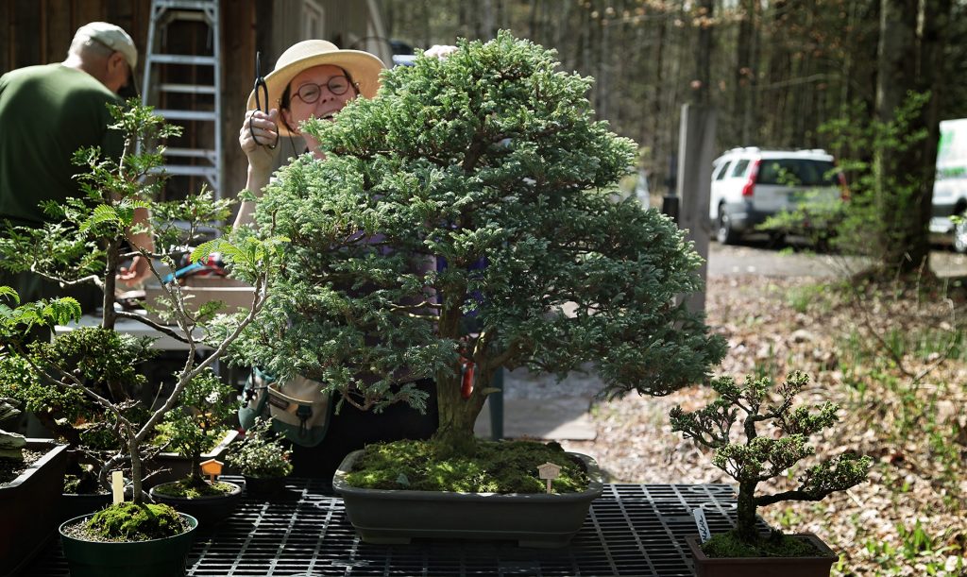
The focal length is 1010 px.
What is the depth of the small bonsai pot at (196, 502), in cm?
258.8
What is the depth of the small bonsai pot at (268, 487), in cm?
287.3
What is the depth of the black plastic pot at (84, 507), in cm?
259.8
